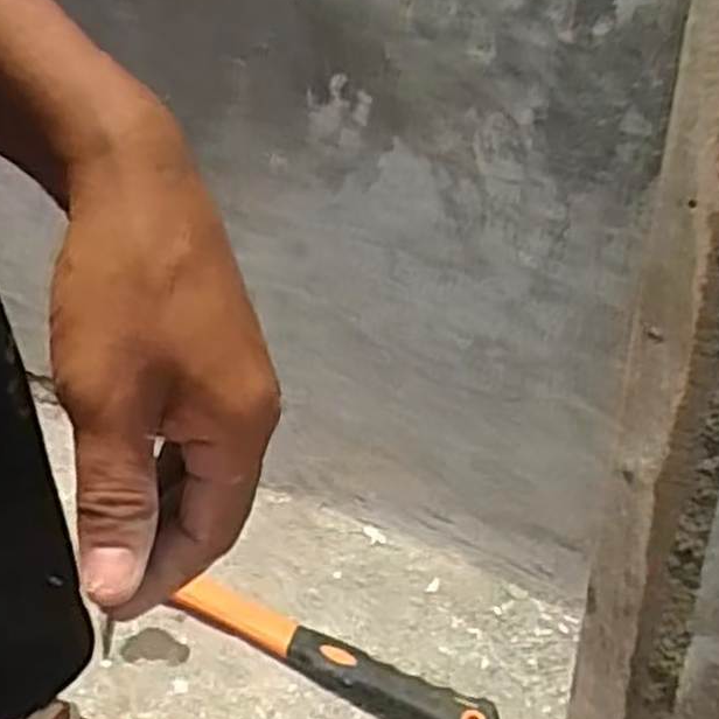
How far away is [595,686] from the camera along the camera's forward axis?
1.531 ft

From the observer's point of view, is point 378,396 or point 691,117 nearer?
point 691,117

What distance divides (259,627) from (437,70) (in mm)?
372

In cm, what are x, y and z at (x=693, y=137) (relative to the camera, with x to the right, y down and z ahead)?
(14.5, -9.6, 39.7)

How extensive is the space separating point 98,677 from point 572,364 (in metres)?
0.361

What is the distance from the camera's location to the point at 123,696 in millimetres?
595

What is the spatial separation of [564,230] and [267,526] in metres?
0.332

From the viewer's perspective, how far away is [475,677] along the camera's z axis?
0.604m

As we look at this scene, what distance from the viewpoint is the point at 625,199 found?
0.484 metres

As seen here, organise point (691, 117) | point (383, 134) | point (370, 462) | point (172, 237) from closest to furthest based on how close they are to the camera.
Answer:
point (172, 237) < point (691, 117) < point (383, 134) < point (370, 462)

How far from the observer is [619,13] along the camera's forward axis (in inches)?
17.53

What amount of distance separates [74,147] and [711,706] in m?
0.506

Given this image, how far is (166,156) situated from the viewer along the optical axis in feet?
0.986

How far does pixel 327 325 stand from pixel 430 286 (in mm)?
88

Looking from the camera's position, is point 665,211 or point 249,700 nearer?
point 665,211

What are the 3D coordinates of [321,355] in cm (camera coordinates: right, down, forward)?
(-2.6, -0.3, 64.4)

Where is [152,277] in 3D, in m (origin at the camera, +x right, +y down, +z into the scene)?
(-0.063, -0.025, 0.290)

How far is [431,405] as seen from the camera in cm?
60.9

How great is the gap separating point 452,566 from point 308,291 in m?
0.221

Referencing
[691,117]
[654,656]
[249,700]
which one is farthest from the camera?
[249,700]

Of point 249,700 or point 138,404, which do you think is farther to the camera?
point 249,700

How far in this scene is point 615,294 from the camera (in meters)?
0.508

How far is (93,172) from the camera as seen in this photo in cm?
29.9
